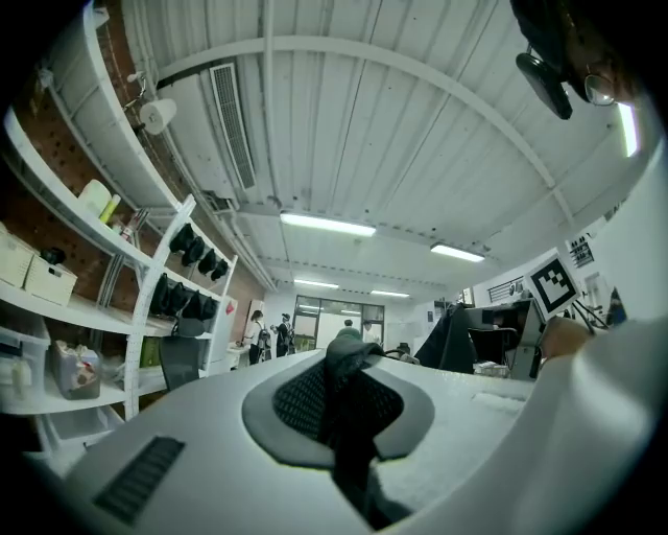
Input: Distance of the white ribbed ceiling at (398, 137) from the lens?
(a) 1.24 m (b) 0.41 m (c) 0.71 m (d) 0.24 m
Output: (a) 1.24 m
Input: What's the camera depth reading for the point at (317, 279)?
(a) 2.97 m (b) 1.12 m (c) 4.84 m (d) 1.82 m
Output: (c) 4.84 m
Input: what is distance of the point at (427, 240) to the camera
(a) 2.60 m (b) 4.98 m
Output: (a) 2.60 m
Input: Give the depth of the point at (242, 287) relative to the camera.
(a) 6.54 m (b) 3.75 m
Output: (b) 3.75 m
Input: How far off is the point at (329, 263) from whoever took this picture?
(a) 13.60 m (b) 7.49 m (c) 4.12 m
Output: (c) 4.12 m
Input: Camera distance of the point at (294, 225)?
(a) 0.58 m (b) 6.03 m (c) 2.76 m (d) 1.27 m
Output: (c) 2.76 m
